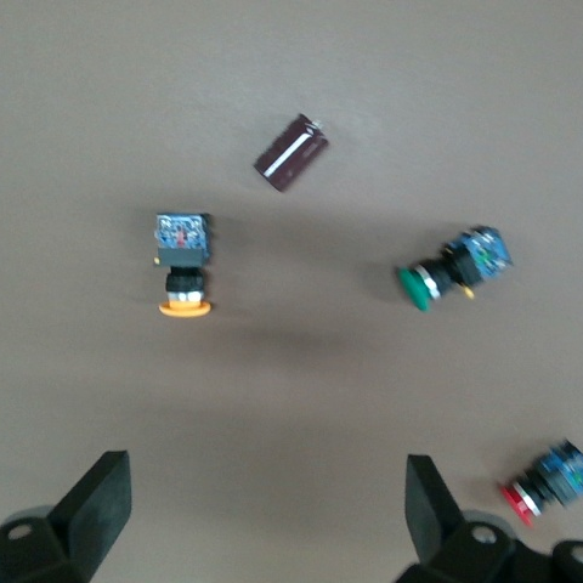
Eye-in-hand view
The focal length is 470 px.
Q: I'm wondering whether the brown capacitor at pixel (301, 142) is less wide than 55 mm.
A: yes
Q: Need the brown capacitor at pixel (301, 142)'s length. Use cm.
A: 5.3 cm
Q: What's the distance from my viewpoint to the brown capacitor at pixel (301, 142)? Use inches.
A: 13.1 in
